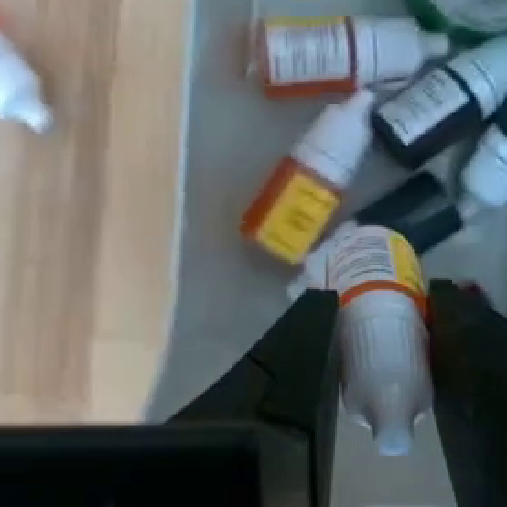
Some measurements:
The distance between the lens and the white cap at (x=330, y=151) is 149 millimeters.
Side to side, the width of the white cap at (x=330, y=151) is about 14 millimeters.
Physically, the white cap at (x=330, y=151) is about 24 millimeters in length.
